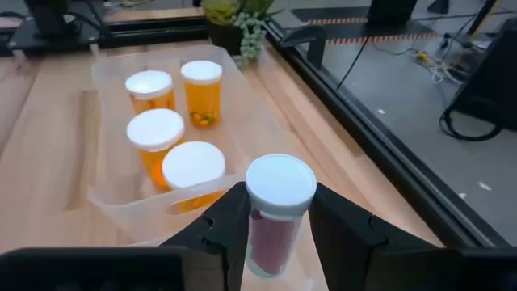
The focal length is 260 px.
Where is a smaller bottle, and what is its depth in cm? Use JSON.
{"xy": [149, 86], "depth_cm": 25.7}
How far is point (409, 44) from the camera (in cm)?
260.0
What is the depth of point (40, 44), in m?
0.41
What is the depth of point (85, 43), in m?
0.42
